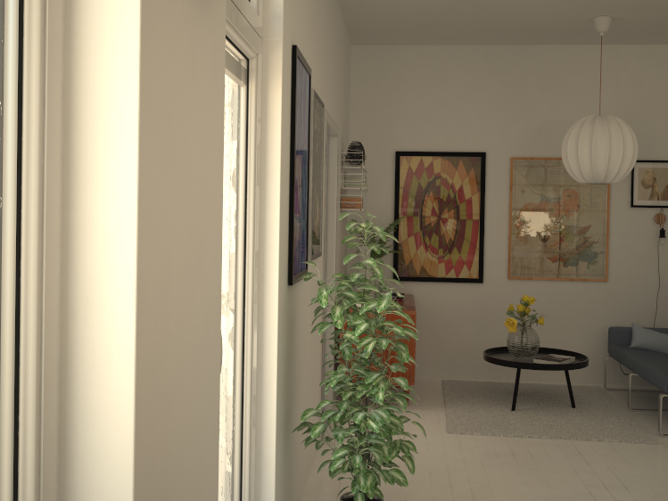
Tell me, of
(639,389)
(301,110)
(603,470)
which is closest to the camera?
(301,110)

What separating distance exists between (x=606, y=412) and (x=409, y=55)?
334 centimetres

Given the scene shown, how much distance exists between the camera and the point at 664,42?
6.59 m

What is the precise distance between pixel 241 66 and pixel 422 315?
4439 mm

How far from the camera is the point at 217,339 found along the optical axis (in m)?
2.04

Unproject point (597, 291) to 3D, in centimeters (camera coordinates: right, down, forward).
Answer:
(225, 35, 681)

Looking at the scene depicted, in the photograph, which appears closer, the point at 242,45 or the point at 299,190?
the point at 242,45

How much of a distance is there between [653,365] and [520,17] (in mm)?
2692

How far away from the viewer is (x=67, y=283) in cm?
142

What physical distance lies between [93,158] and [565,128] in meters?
5.96

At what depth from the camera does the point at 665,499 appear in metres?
4.03

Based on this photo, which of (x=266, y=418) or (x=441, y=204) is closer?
(x=266, y=418)

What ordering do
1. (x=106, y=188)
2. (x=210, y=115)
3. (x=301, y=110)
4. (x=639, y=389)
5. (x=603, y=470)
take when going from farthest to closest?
1. (x=639, y=389)
2. (x=603, y=470)
3. (x=301, y=110)
4. (x=210, y=115)
5. (x=106, y=188)

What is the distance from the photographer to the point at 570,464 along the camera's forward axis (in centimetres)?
457

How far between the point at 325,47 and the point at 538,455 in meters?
2.72

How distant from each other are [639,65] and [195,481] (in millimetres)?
6038

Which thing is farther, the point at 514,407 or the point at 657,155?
the point at 657,155

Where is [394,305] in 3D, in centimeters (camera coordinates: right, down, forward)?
(24, 22, 317)

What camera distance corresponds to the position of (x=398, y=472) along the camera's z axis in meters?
3.22

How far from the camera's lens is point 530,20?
5948mm

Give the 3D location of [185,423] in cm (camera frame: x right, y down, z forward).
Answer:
(-33, 38, 175)

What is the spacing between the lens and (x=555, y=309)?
6.85 m

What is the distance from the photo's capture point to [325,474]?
4302 millimetres
